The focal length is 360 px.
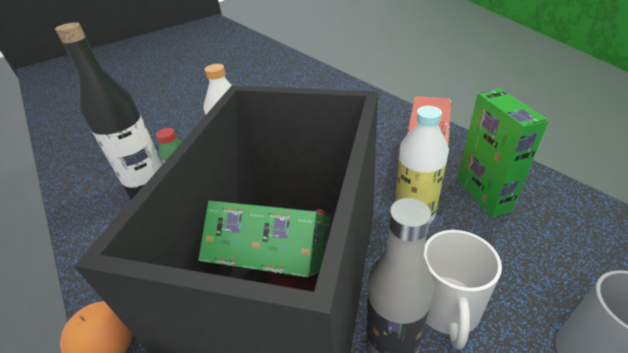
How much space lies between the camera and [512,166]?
19.57 inches

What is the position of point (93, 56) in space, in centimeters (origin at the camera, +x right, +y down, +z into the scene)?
(-31.5, -17.2, 51.3)

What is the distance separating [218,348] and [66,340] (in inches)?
8.18

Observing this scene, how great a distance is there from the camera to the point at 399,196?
21.56 inches

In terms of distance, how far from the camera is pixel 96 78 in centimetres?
52.0

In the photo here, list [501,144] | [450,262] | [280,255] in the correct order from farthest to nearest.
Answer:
1. [501,144]
2. [450,262]
3. [280,255]

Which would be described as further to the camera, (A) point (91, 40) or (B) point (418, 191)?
(A) point (91, 40)

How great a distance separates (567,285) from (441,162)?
22.6 cm

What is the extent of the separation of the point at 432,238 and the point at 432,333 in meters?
0.12

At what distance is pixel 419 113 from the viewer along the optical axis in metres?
0.46

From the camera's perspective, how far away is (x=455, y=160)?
0.67m

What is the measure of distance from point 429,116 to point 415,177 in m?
0.09

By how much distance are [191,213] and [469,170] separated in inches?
17.32

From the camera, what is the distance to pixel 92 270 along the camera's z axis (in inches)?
10.68

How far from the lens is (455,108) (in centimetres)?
221.8

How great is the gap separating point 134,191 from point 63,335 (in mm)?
278

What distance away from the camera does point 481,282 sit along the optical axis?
440 millimetres

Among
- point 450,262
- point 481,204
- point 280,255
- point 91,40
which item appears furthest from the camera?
point 91,40

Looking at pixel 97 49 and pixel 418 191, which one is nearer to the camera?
pixel 418 191

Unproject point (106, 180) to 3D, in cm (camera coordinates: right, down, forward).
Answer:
(-41.2, 0.8, 71.2)

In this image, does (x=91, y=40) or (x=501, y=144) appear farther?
(x=91, y=40)

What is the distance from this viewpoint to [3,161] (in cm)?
216.0

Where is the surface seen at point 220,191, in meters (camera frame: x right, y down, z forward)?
(-0.121, 0.019, 0.463)
